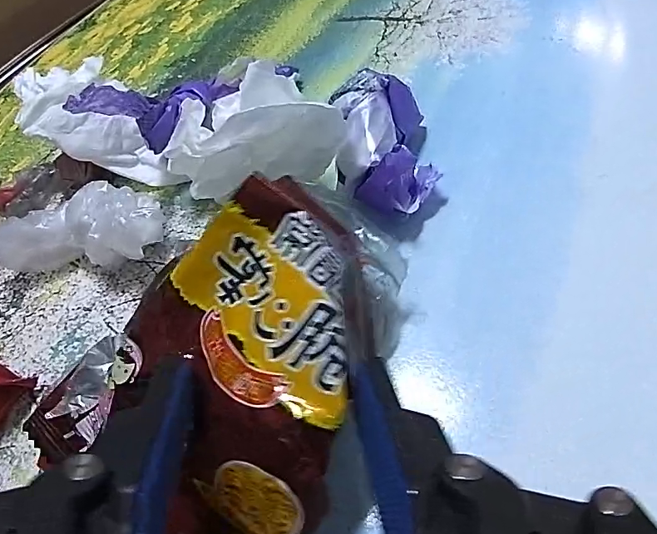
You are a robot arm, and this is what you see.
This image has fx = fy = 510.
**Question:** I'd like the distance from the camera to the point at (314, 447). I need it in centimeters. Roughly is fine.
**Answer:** 11 centimeters

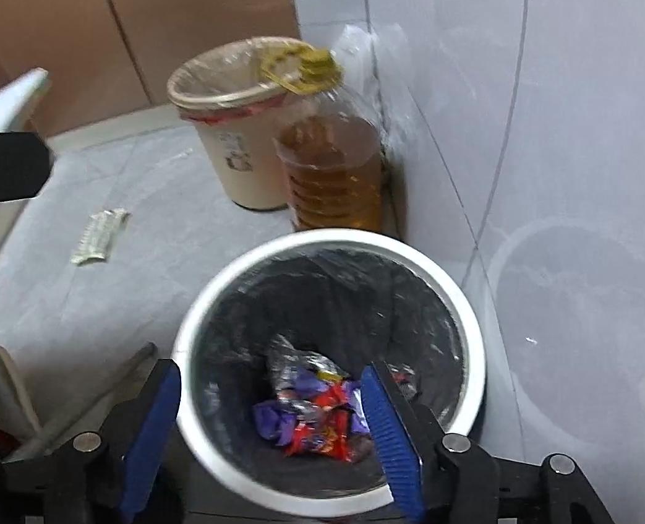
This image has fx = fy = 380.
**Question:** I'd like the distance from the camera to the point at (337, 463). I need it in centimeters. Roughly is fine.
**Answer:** 38 centimeters

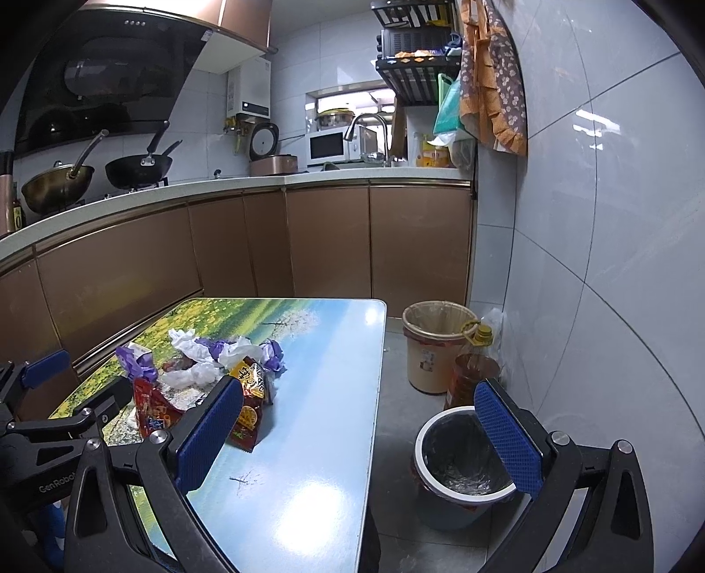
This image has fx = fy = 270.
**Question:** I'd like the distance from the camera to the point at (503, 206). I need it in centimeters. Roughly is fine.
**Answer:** 82 centimeters

